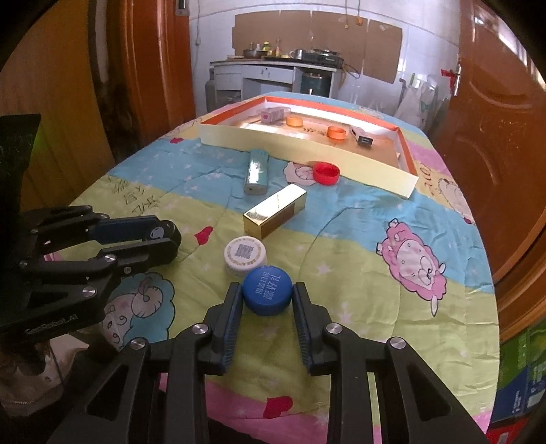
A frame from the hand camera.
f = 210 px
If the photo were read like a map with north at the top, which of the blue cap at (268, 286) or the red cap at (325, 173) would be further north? the red cap
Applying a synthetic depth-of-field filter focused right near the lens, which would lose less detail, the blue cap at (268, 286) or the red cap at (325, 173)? the blue cap
